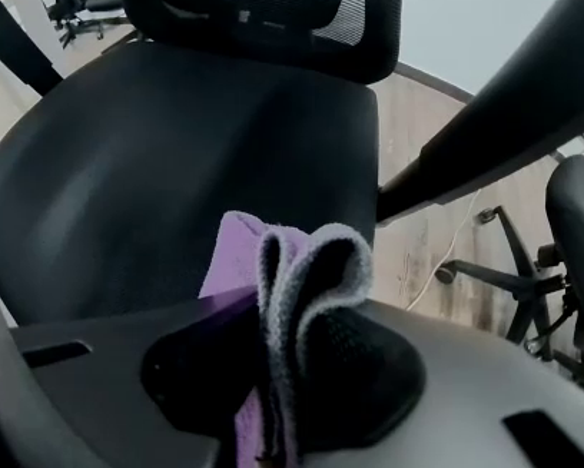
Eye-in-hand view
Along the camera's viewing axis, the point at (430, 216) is 71.4 cm out.
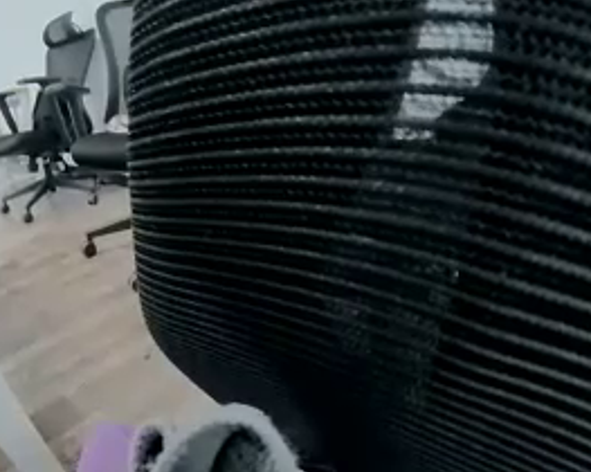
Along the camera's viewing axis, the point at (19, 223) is 143.4 cm out.
